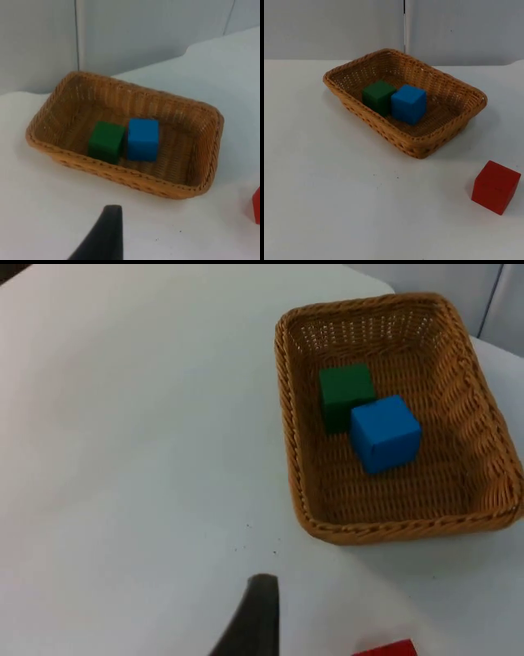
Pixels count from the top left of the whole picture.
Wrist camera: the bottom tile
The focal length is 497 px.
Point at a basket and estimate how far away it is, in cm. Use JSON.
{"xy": [292, 451], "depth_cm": 46.4}
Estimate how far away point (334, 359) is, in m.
0.591
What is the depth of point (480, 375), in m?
0.489
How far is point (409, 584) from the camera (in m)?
0.451
